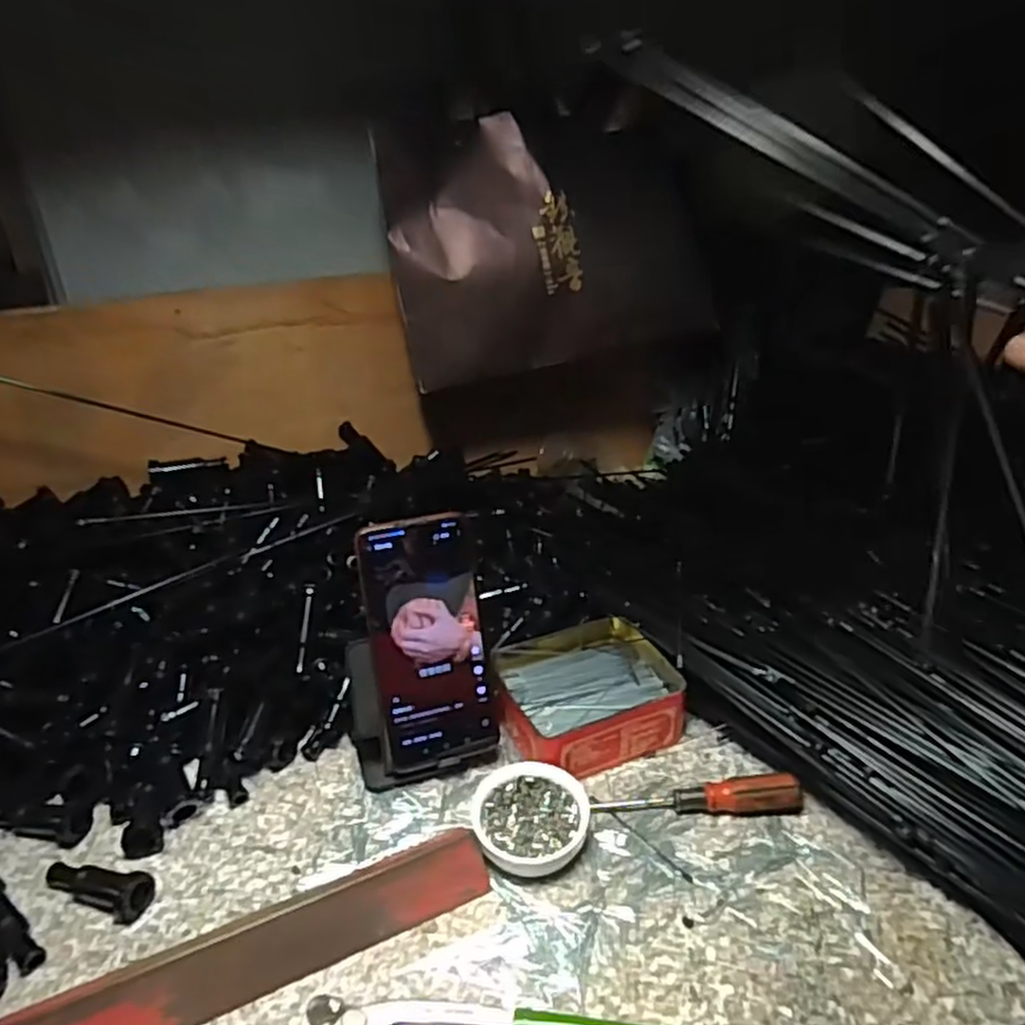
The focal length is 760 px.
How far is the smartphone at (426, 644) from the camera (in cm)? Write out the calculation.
Edge pixels: (396, 520), (433, 773)
Real span across the view: about 17.2 cm
Span in the image = sqrt((433 - 396)^2 + (773 - 520)^2) = 256 px
Depth = focal length * real span / span in the image = 760 * 17.2 / 256 = 51.1 cm
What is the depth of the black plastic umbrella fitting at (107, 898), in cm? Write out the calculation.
Edge pixels: (45, 882), (155, 894)
Real span across the view: about 6.6 cm
Span in the image = sqrt((155 - 45)^2 + (894 - 882)^2) = 111 px
Depth = focal length * real span / span in the image = 760 * 6.6 / 111 = 45.2 cm
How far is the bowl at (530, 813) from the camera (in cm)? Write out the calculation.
Edge pixels: (469, 818), (591, 818)
Real span across the view: about 7.7 cm
Span in the image = 591 - 469 = 122 px
Depth = focal length * real span / span in the image = 760 * 7.7 / 122 = 48.0 cm
